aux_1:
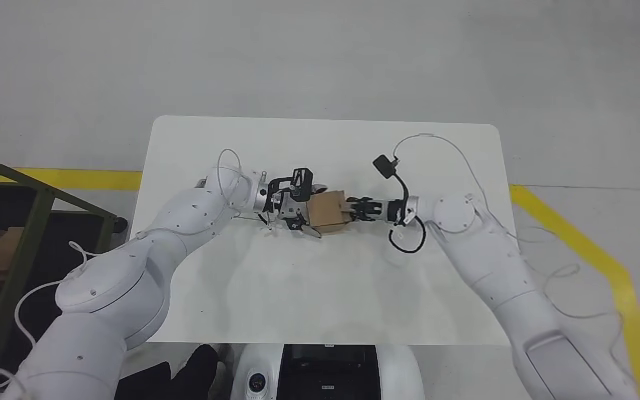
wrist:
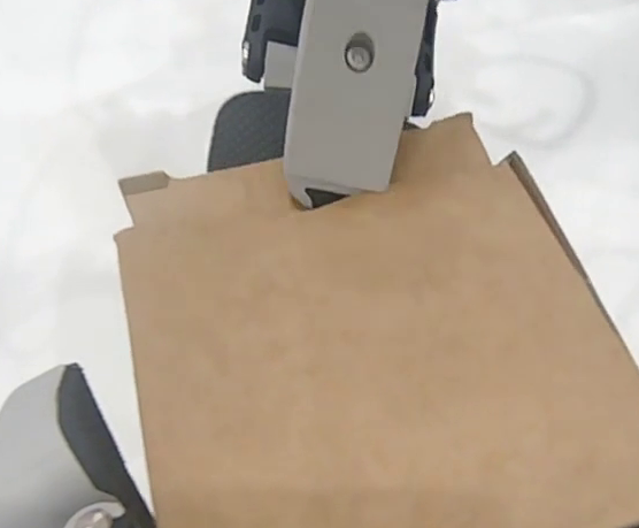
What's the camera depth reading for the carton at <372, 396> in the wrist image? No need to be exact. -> 8 cm
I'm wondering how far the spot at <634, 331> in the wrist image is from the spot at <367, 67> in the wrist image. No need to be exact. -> 14 cm
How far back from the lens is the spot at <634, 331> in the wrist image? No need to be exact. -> 19 cm
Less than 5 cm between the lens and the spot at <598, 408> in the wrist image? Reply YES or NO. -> NO
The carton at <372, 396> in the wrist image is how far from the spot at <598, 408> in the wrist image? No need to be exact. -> 4 cm
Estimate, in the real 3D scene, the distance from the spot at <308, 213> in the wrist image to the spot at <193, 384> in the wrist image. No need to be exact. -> 5 cm
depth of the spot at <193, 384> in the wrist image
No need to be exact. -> 9 cm
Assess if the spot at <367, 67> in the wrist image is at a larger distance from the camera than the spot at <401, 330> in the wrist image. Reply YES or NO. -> YES
